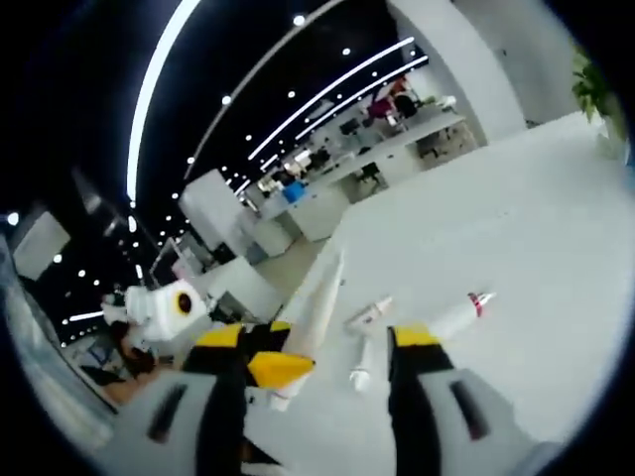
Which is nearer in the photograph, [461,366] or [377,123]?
[461,366]

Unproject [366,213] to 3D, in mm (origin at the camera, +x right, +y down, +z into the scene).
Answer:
(231, -107, 958)

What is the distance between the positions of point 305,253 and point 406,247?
2782mm

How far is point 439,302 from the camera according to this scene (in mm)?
330

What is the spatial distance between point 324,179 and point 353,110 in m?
2.80

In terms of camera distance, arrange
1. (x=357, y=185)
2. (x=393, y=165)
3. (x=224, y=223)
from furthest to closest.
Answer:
(x=224, y=223)
(x=357, y=185)
(x=393, y=165)

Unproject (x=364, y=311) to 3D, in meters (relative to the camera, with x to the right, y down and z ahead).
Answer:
(0.099, 0.159, 0.409)

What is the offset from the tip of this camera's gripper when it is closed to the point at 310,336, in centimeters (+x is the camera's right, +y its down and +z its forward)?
(-1.7, 2.0, 1.5)

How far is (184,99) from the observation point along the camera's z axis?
79.33 inches

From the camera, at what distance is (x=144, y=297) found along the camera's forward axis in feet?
0.49

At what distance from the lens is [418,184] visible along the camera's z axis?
33.26 inches

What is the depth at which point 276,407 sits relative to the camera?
151mm

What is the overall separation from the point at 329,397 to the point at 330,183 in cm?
269.3

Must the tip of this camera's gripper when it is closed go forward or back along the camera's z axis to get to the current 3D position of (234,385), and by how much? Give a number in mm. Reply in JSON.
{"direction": "back", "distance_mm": 69}

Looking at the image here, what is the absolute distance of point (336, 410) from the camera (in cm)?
26.2

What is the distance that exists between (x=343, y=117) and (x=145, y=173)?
4752 millimetres

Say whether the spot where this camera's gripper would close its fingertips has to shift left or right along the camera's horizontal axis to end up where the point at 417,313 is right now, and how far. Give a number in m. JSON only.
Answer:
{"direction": "right", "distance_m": 0.180}

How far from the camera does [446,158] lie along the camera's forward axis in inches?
101.68

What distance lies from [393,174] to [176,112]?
3.17 metres

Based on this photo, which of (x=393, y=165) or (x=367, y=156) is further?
(x=367, y=156)

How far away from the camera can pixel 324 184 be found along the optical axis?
2887 mm

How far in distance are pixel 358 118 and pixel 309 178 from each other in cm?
207.2

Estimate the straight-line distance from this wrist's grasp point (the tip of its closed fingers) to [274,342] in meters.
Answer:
0.10

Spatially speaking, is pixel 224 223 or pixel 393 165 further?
pixel 224 223

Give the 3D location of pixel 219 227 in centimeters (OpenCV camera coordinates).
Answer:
(-215.6, -19.5, 422.6)

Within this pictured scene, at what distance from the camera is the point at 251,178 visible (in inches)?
199.95

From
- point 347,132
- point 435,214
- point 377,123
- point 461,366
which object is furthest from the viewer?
point 347,132
